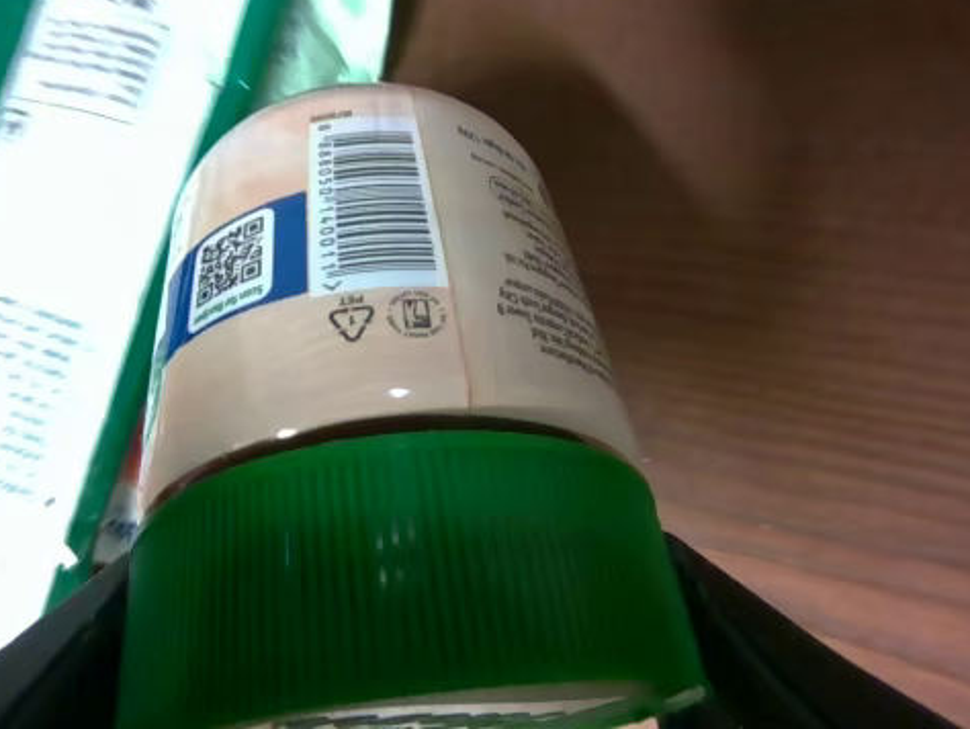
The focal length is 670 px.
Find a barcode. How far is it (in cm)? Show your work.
Location: (373, 238)
Edge pixels: (312, 208), (428, 200)
Size in the image = √((428 - 312)² + (208 - 200)²) = 116 px
Real size ≈ 1.5 cm
Distance = focal length · real size / size in the image = 670 · 1.5 / 116 = 8.7 cm
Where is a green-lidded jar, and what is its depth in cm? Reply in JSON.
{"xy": [402, 568], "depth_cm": 5.8}
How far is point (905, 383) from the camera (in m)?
0.15
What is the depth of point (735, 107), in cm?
15.4
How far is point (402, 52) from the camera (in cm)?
16.9
